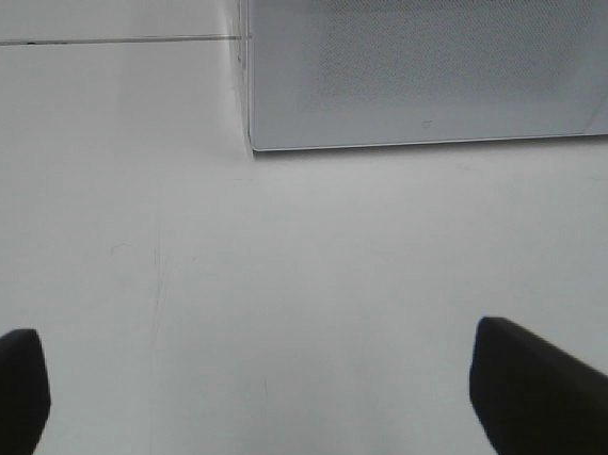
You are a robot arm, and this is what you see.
The lateral offset of the white microwave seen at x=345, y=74 from the gripper fingertips is 7.4 cm right.
In the gripper's forward direction, the gap from the tips to the white microwave measures 37.4 cm.
